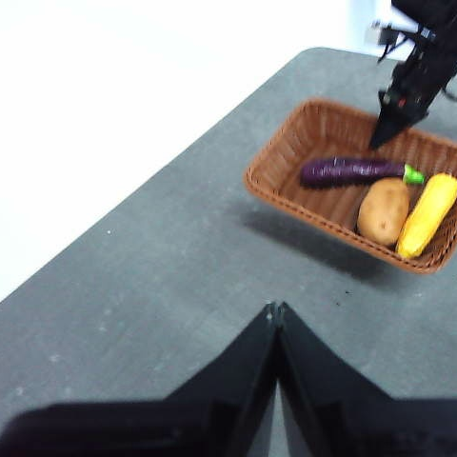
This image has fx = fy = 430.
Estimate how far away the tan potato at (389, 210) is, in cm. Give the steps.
Actual size ≈ 6.4 cm
Opposite edges: (363, 200), (406, 217)
Size in pixels = √((406 − 363)² + (217 − 200)²) = 46 px
Distance = focal length × actual size / size in pixels = 430 × 6.4 / 46 = 59.8 cm
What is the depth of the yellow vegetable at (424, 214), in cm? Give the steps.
Actual size ≈ 3.6 cm
Opposite edges: (414, 209), (439, 223)
Size in pixels = √((439 − 414)² + (223 − 209)²) = 29 px
Distance = focal length × actual size / size in pixels = 430 × 3.6 / 29 = 53.4 cm
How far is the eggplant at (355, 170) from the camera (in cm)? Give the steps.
Actual size ≈ 17.2 cm
Opposite edges: (301, 173), (414, 168)
Size in pixels = √((414 − 301)² + (173 − 168)²) = 113 px
Distance = focal length × actual size / size in pixels = 430 × 17.2 / 113 = 65.5 cm
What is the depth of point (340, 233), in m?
0.571
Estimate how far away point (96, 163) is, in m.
0.831
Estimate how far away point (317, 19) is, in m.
1.182
